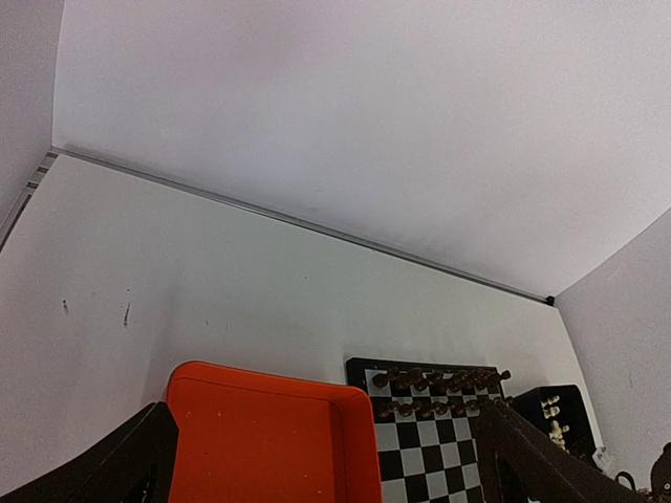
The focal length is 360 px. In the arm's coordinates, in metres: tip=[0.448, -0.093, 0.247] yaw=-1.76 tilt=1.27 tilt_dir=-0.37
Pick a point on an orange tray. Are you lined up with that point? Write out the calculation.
Orange tray: at (264, 437)
Spot straight below the gripper: (183, 480)
Gap right in the picture ≈ 0.069 m
Gap up in the picture ≈ 0.054 m
Picture right, in the arm's axes = (cos(yaw), sin(yaw)) = (cos(-1.76), sin(-1.76)) = (-0.188, -0.982)
Picture up, in the arm's axes = (-sin(yaw), cos(yaw)) = (0.982, -0.188)
Move = gap right * picture right + gap up * picture up = 0.069 * (-0.188, -0.982) + 0.054 * (0.982, -0.188) = (0.040, -0.078) m
Target = tip + move = (0.448, -0.093) + (0.040, -0.078) = (0.488, -0.171) m
Distance to move = sqrt(0.040^2 + (-0.078)^2) = 0.088 m
Lined up (within 0.02 m)? 0.088 >= 0.02, so no
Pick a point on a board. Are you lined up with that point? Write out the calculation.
Board: at (427, 455)
Spot straight below the gripper: (183, 480)
Gap right in the picture ≈ 0.260 m
Gap up in the picture ≈ 0.048 m
Picture right, in the arm's axes = (cos(yaw), sin(yaw)) = (cos(-1.76), sin(-1.76)) = (-0.188, -0.982)
Picture up, in the arm's axes = (-sin(yaw), cos(yaw)) = (0.982, -0.188)
Move = gap right * picture right + gap up * picture up = 0.260 * (-0.188, -0.982) + 0.048 * (0.982, -0.188) = (-0.002, -0.264) m
Target = tip + move = (0.448, -0.093) + (-0.002, -0.264) = (0.446, -0.357) m
Distance to move = sqrt((-0.002)^2 + (-0.264)^2) = 0.264 m
Lined up (within 0.02 m)? 0.264 >= 0.02, so no
